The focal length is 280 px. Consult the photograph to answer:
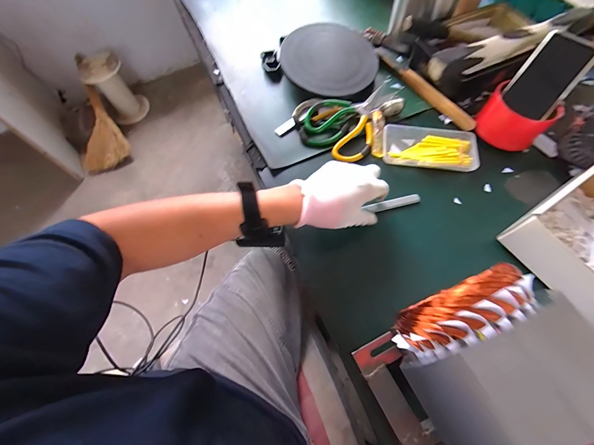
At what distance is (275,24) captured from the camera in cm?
76.6

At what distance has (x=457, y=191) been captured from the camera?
18.70 inches

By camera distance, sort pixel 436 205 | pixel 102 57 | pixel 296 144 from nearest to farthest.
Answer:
1. pixel 436 205
2. pixel 296 144
3. pixel 102 57

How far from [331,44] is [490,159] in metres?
0.377

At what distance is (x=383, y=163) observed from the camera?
0.501 metres

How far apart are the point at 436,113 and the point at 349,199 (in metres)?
0.324

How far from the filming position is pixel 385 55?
1.969 feet

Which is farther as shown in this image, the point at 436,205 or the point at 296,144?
the point at 296,144

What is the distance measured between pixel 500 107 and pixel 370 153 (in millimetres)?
232

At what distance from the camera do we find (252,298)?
0.539 m

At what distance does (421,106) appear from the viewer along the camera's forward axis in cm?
56.2

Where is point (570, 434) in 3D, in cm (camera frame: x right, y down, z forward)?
(16.9, 13.2, 17.5)

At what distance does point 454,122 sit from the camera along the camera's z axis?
0.533 metres

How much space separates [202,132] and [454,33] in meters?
1.375

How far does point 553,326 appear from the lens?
0.646 feet

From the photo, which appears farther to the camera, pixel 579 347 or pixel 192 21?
pixel 192 21

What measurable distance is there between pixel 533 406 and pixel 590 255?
12.36 inches

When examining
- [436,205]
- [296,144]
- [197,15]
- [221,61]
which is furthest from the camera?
[197,15]

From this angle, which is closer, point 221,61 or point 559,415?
point 559,415

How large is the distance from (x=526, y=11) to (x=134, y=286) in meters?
1.492

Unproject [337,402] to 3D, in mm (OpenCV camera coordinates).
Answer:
(76, 339, 533)

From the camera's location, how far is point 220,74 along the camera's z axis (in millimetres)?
616

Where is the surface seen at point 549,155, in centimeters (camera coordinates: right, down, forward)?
(44.5, -11.7, 49.8)
